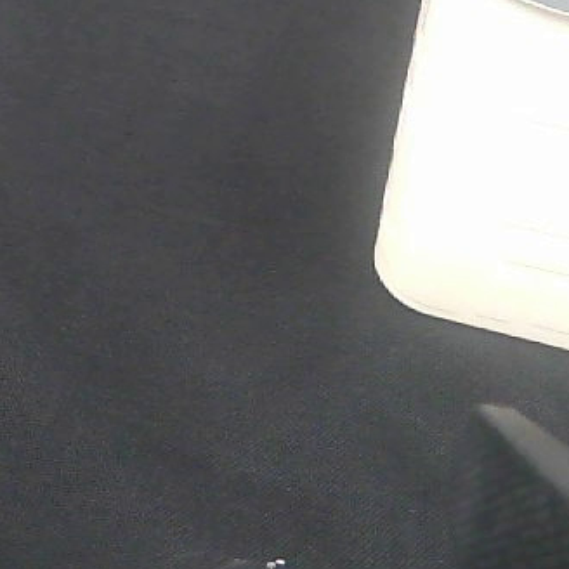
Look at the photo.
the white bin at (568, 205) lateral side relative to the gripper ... right
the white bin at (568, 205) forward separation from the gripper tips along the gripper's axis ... 21.4 centimetres
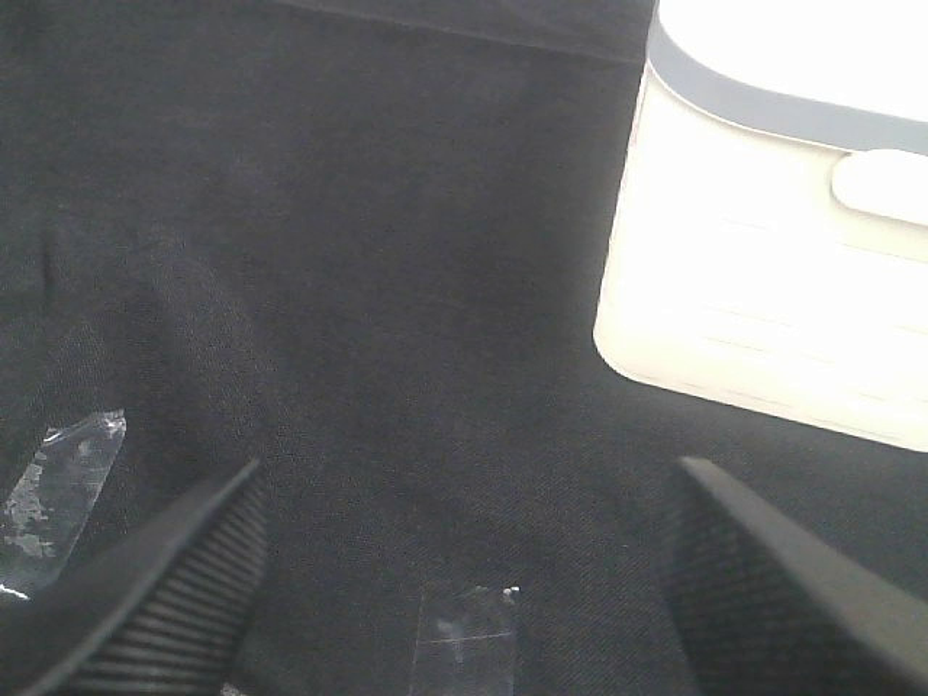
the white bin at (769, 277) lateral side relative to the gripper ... right
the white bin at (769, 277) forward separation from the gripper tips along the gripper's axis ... 20.8 centimetres
